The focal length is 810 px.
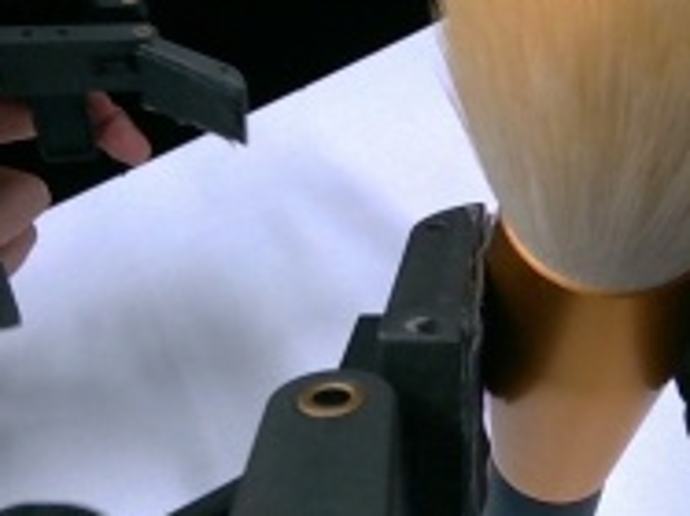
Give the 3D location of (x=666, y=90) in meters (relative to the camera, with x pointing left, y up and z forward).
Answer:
(-0.025, 0.013, 0.058)

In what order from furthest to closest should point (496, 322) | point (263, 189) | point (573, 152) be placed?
point (263, 189) > point (496, 322) > point (573, 152)

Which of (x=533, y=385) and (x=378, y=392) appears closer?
(x=378, y=392)

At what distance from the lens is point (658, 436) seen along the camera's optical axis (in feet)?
0.795

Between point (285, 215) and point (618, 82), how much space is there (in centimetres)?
37.3

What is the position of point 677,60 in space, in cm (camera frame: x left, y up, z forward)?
(-2.5, 1.5, 5.6)

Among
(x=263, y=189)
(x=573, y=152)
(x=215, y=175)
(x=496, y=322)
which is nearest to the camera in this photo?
(x=573, y=152)

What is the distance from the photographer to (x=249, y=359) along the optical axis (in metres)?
0.350

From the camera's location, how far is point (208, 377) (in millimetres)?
350

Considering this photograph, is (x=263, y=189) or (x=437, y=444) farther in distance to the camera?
(x=263, y=189)

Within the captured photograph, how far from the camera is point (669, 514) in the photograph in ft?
0.730

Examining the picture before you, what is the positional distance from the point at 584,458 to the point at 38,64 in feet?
0.727

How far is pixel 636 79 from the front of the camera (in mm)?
58

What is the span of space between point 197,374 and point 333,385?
0.952 feet

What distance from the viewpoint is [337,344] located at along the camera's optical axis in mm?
335

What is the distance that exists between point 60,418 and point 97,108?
0.148m

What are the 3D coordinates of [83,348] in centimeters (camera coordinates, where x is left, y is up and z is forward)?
(11.6, -4.0, 40.0)

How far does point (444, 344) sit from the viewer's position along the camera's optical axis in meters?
0.073

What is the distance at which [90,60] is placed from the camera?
10.53 inches

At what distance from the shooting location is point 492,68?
0.219ft

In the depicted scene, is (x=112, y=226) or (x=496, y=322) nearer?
(x=496, y=322)

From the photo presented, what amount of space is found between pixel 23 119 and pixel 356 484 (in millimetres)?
266

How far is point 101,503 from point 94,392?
0.213 feet
